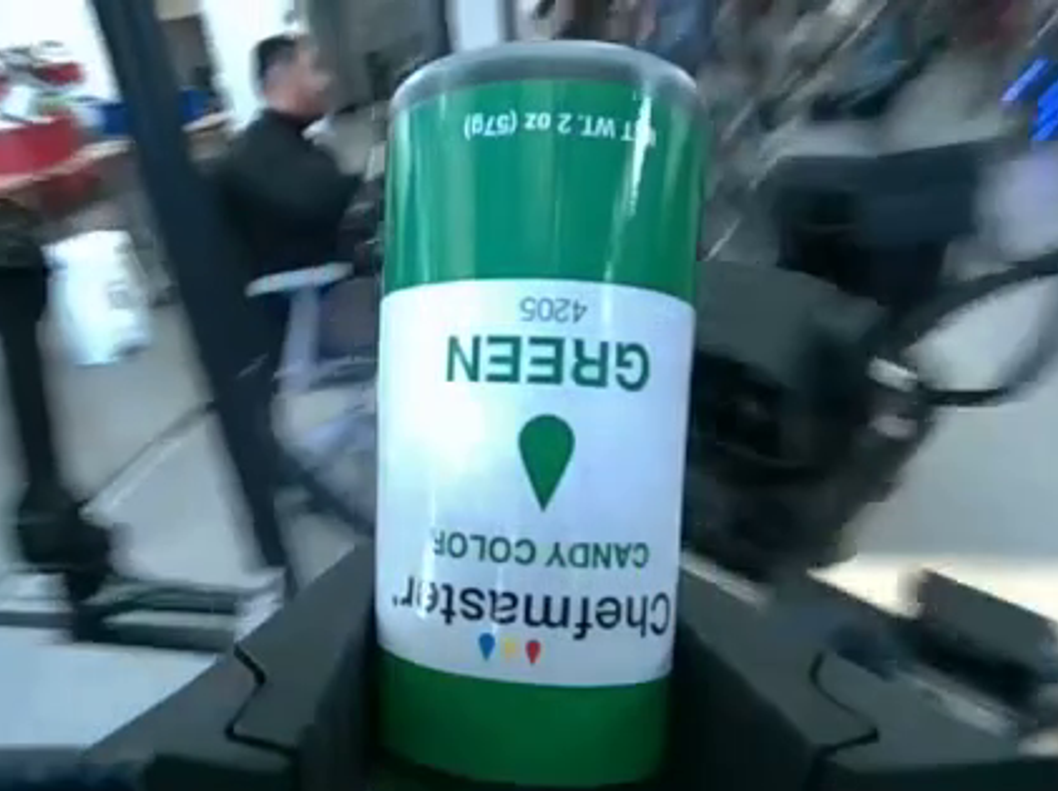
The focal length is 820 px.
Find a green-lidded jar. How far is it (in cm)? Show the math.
Location: (549, 134)
Opposite edges: (380, 405), (683, 425)
Size in the image = sqrt((683 - 380)^2 + (425 - 405)^2) = 304 px
Actual size: about 3.1 cm
Depth = focal length * actual size / size in the image = 820 * 3.1 / 304 = 8.4 cm
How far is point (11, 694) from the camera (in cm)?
208.1
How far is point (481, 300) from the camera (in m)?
0.079
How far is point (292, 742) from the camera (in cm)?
6.0
